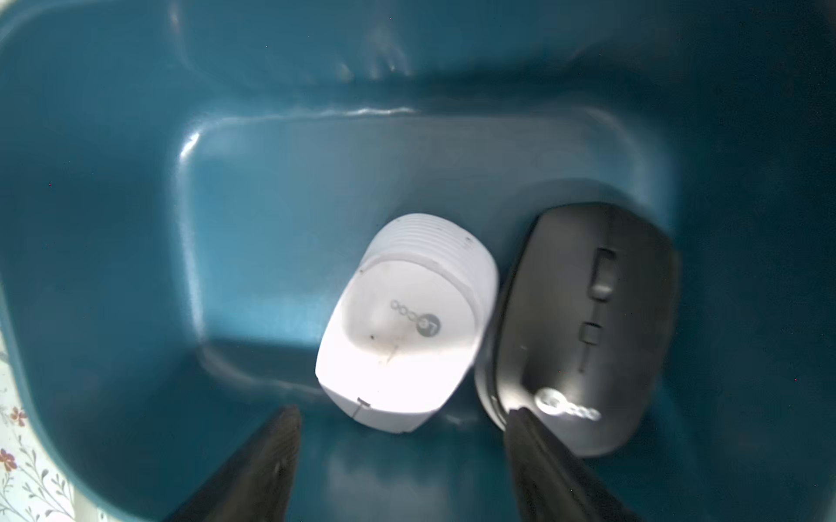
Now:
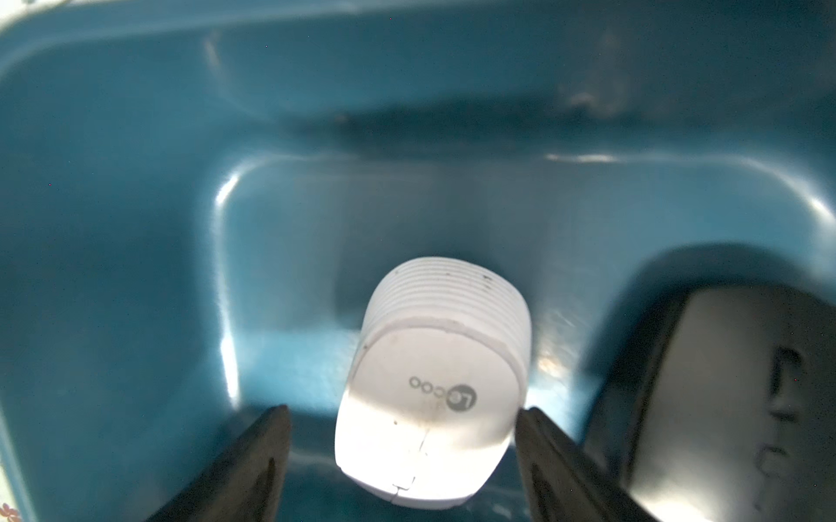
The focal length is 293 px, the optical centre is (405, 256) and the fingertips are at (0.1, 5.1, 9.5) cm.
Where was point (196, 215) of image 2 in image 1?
[164, 171]
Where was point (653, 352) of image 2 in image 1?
[515, 258]
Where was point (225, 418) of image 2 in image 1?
[191, 348]
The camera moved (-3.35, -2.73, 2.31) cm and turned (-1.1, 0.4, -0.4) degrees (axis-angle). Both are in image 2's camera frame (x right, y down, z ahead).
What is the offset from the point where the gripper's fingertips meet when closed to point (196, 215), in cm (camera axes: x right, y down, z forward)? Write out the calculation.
Match in image 1: (164, 171)
Lens distortion: small
Without the rotation = (164, 171) rotated by (1.1, -0.4, 0.4) degrees = (160, 163)
Parallax in y = 163 − 215 = -52 px
Pixels from centre = 163 − 256 = -93 px
Depth = (focal length × move down − pixels from centre × move ahead) / parallax = (293 × (-2.73) − (-93) × 2.31) / (-52) = (-799.89 − (-214.83)) / (-52) = -585.06 / (-52) = 11.3 cm
Right of the camera ≈ -8.1 cm
Down from the camera ≈ -1.4 cm
Offset = (right, down, depth) − fingertips = (-8.1, -1.4, 11.3) − (0.1, 5.1, 9.5) = (-8.2, -6.5, 1.8) cm
Between the fingers? no
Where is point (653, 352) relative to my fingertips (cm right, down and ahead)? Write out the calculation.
Match in image 1: (515, 258)
Lens distortion: small
Without the rotation = (515, 258) rotated by (1.1, -0.4, 0.4) degrees = (513, 253)
Parallax in x = 513 − 653 = -140 px
Pixels from centre = 513 − 405 = 108 px
Depth = (focal length × move right − pixels from centre × move ahead) / parallax = (293 × (-3.35) − 108 × 2.31) / (-140) = (-981.55 − 249.48) / (-140) = -1231.03 / (-140) = 8.8 cm
Right of the camera ≈ 7.5 cm
Down from the camera ≈ 2.7 cm
Offset = (right, down, depth) − fingertips = (7.5, 2.7, 8.8) − (0.1, 5.1, 9.5) = (7.4, -2.4, -0.7) cm
Between the fingers? no
